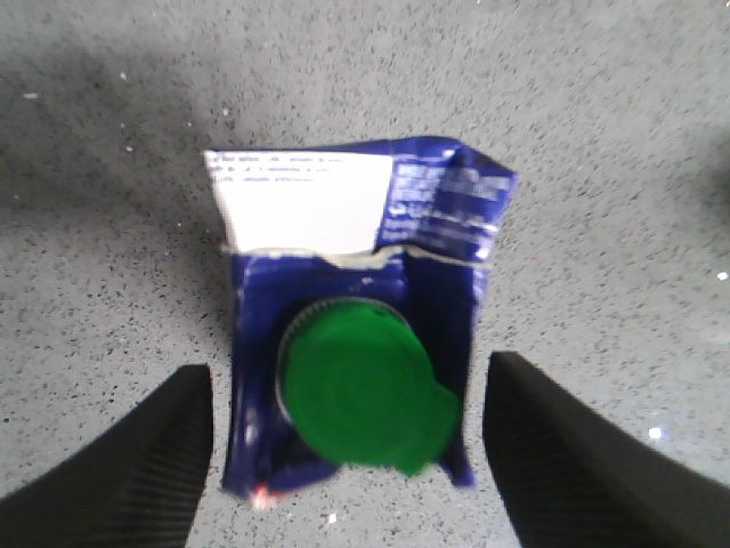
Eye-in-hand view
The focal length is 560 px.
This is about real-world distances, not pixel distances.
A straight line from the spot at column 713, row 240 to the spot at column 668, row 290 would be 4.4 centimetres long.
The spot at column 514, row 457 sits 10.0 centimetres from the camera.
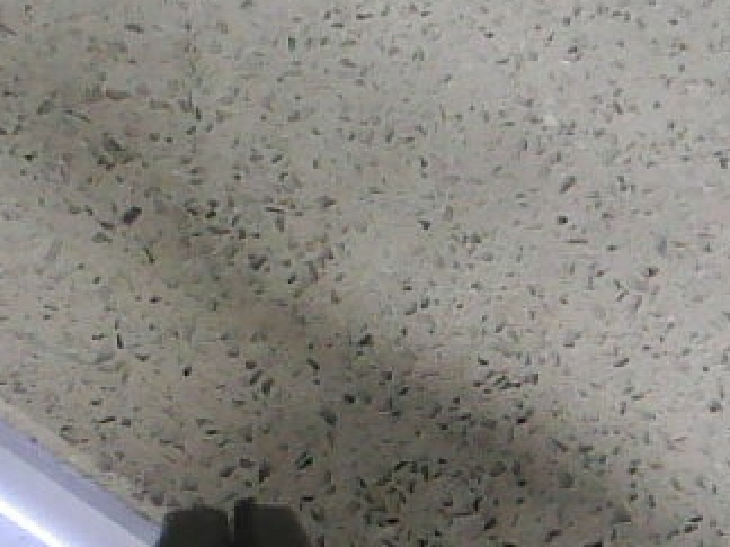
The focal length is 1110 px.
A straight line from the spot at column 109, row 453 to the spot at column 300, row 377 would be 3.6 centimetres long.
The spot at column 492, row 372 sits 19.9 centimetres from the camera.
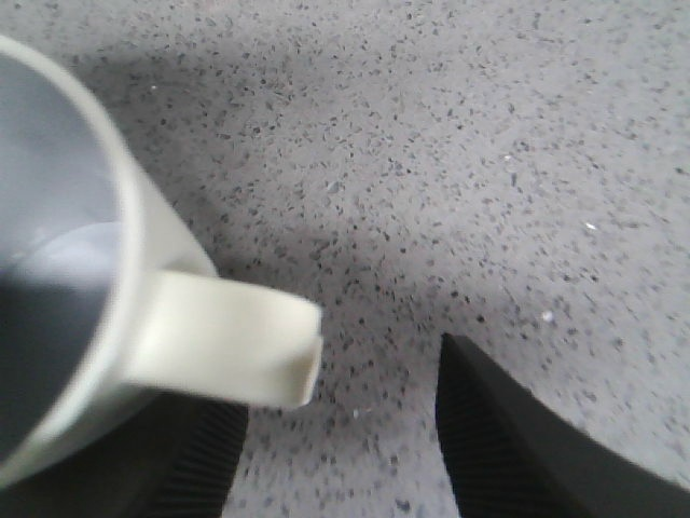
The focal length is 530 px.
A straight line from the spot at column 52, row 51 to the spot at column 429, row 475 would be 19.7 centimetres long.
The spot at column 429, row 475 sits 16.0 centimetres from the camera.
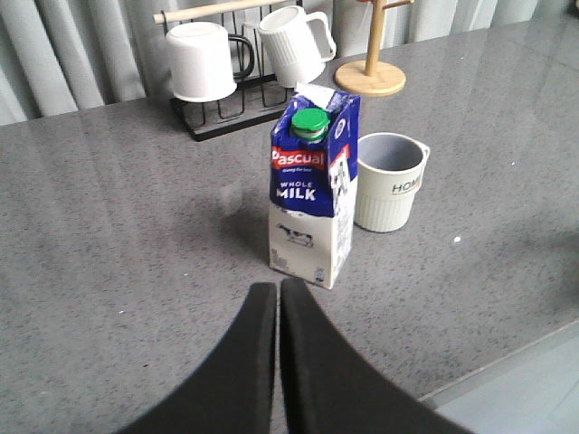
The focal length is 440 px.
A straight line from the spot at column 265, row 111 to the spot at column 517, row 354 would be 51.2 centimetres long.
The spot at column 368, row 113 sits 77.0 centimetres from the camera.
